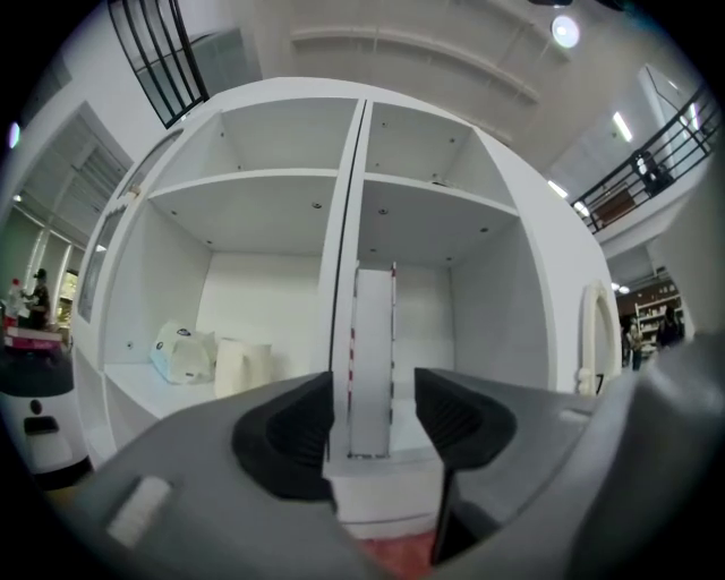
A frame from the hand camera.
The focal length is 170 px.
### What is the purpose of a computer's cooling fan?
A cooling fan moves air through the computer to carry heat away from its components.

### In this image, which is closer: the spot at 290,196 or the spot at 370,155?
the spot at 290,196

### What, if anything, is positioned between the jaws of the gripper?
A tall, narrow white box-like object is visible between the jaws, although it is unclear whether they are touching it.

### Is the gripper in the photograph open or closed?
It is open.

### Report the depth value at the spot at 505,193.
around 23.7 cm

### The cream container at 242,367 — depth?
around 18.2 cm

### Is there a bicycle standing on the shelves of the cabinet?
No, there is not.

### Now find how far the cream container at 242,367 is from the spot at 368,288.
around 19.4 cm

